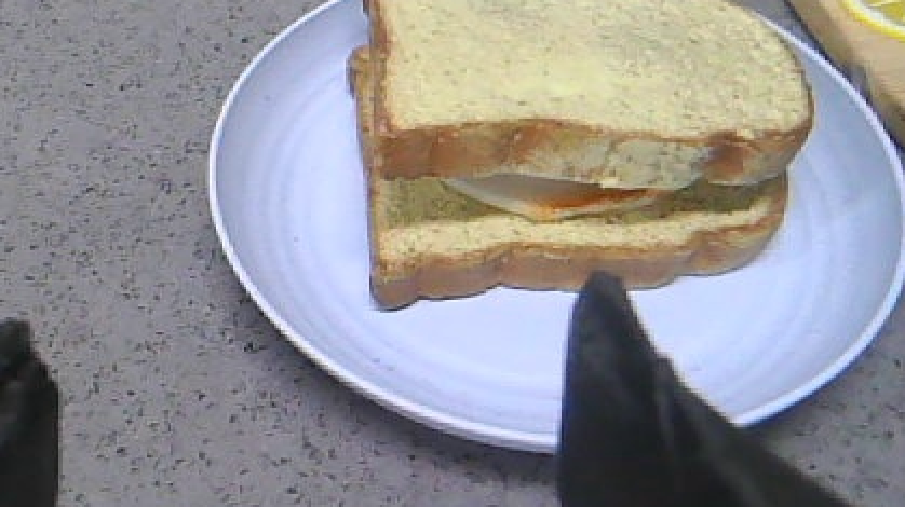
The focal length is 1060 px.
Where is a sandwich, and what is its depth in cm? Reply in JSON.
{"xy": [560, 128], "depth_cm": 31.3}
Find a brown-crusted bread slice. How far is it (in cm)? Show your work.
Pixel: (610, 80)
Edge pixels: (377, 69), (809, 89)
Size in the image = √((809 - 377)² + (89 - 69)²) = 432 px
True size ≈ 13.7 cm
Depth = focal length × true size / size in the image = 1060 × 13.7 / 432 = 33.6 cm
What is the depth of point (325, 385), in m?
0.330
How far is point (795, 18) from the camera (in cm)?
44.5
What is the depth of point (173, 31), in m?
0.462
